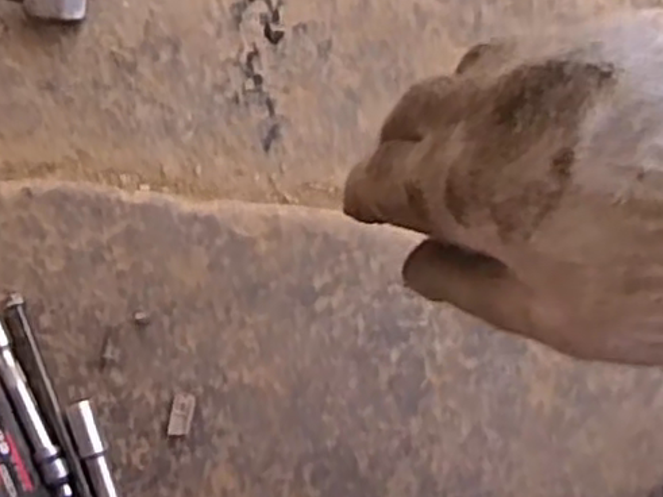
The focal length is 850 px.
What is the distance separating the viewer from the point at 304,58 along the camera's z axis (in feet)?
2.170

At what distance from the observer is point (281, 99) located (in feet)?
2.162

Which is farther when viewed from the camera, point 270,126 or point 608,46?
point 270,126

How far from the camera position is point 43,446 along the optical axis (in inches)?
24.13

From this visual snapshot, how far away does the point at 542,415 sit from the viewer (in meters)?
0.623

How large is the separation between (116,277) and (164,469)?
0.488ft

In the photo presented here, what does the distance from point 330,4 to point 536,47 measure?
42.6 cm

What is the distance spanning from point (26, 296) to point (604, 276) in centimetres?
50.4

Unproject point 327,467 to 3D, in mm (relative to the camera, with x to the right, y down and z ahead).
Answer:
(-3, 161, 623)

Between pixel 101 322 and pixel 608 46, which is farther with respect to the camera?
pixel 101 322

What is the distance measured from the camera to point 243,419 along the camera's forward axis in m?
0.626

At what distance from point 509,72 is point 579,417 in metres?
0.429

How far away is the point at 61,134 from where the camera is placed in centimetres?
66.1

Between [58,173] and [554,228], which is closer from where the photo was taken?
[554,228]

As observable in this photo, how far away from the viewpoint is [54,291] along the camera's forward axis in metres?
0.630

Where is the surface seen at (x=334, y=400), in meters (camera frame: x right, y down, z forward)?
(0.001, 0.112, 0.626)

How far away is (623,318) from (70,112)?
531 millimetres

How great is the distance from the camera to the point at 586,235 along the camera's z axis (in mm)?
222

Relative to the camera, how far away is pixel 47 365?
2.049ft

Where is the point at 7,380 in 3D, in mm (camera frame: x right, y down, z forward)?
(-244, 99, 615)

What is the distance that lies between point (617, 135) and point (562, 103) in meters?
0.017
